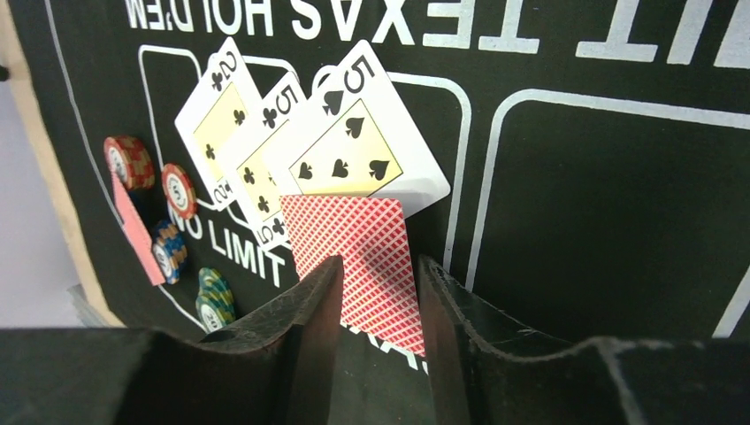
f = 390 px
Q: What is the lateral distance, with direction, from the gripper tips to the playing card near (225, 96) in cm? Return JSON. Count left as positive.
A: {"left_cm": 8}
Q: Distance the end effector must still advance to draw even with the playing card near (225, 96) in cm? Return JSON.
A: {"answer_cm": 10}
